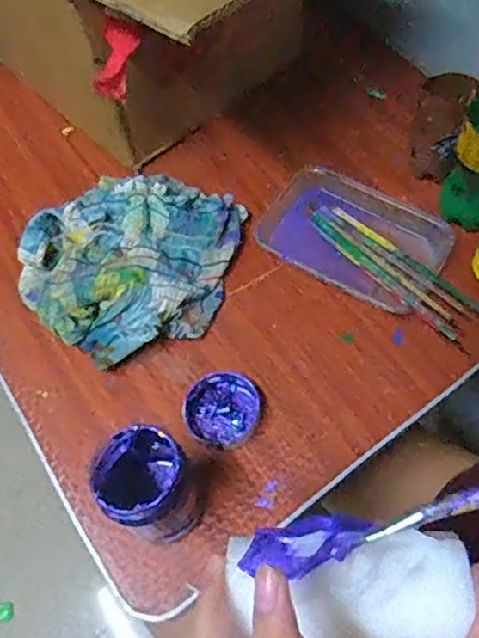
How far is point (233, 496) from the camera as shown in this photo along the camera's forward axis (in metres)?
0.454

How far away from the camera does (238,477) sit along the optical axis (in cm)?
46.1

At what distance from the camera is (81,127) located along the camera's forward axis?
2.068 ft

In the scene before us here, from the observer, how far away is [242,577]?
0.825ft

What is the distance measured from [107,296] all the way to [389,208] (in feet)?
0.856

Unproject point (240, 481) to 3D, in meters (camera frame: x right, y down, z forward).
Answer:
(0.003, 0.121, 0.459)

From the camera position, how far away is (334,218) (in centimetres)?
54.9

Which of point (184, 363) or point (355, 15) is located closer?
point (184, 363)

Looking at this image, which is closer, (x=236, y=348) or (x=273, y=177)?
(x=236, y=348)

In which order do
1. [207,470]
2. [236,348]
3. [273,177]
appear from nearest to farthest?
[207,470], [236,348], [273,177]

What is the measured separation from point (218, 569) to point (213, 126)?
0.492 meters

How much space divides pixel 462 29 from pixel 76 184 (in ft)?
1.384

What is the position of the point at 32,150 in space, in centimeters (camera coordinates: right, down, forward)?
(-21.2, -17.6, 63.4)

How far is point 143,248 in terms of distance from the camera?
20.44 inches

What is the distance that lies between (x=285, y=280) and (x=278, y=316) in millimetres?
36

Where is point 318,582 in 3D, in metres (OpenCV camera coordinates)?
(0.033, 0.105, 0.244)

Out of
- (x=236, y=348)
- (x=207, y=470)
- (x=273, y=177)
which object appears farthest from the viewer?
(x=273, y=177)

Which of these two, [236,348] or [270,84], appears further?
[270,84]

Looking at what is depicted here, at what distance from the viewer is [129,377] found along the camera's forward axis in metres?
0.502

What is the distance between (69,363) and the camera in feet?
1.678

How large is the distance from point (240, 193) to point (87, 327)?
19.4cm

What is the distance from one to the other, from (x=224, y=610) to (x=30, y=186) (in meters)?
0.488

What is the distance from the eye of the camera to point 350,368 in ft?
1.610
